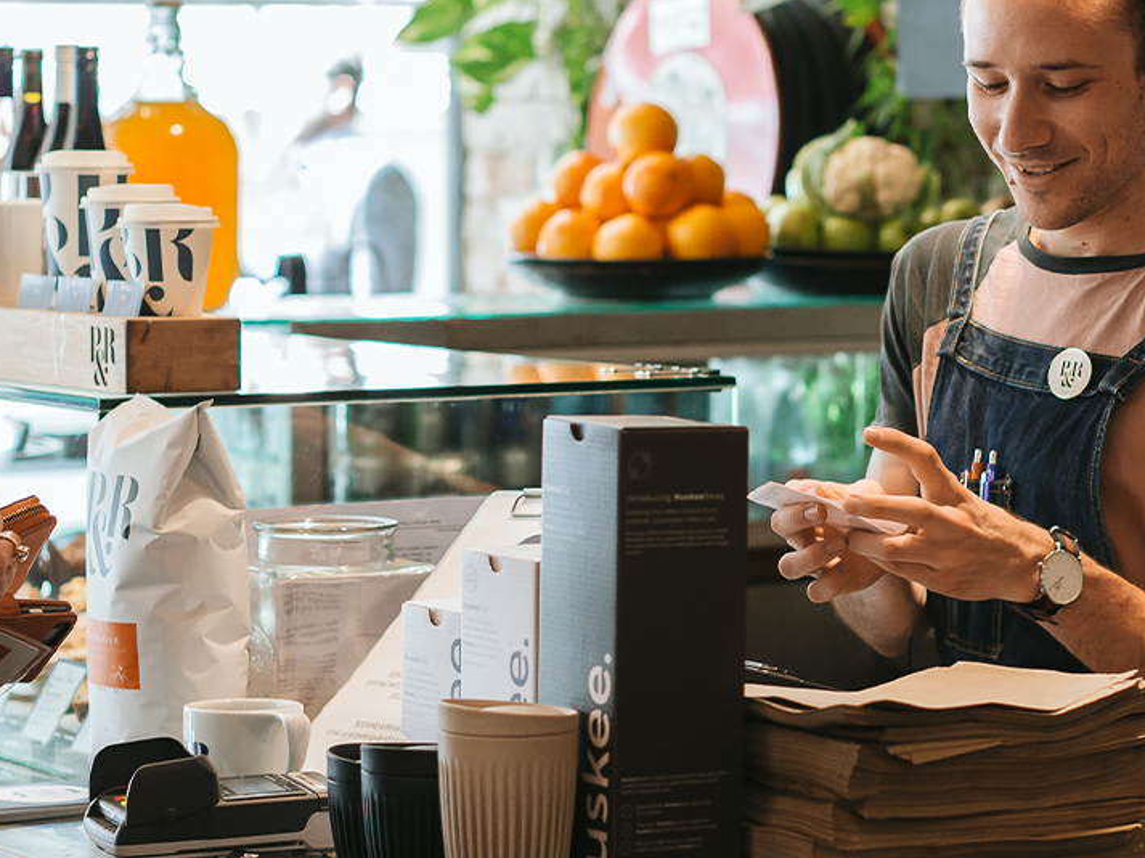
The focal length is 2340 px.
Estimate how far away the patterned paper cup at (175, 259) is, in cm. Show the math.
Edge pixels: (169, 203), (169, 316)
True size ≈ 9.5 cm
Apparent size = 316 − 203 = 113 px
Depth = focal length × true size ÷ apparent size = 2340 × 9.5 ÷ 113 = 196.7 cm
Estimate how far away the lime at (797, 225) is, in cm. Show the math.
Edge pixels: (768, 225), (819, 225)
True size ≈ 8.0 cm
Apparent size = 819 − 768 = 51 px
Depth = focal length × true size ÷ apparent size = 2340 × 8.0 ÷ 51 = 367.1 cm
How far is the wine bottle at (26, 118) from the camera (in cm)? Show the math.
Edge pixels: (39, 50), (18, 171)
True size ≈ 12.5 cm
Apparent size = √((39 − 18)² + (171 − 50)²) = 123 px
Depth = focal length × true size ÷ apparent size = 2340 × 12.5 ÷ 123 = 237.8 cm
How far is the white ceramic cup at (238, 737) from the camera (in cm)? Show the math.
Edge pixels: (182, 739), (310, 731)
True size ≈ 9.3 cm
Apparent size = √((310 − 182)² + (739 − 731)²) = 128 px
Depth = focal length × true size ÷ apparent size = 2340 × 9.3 ÷ 128 = 170.0 cm
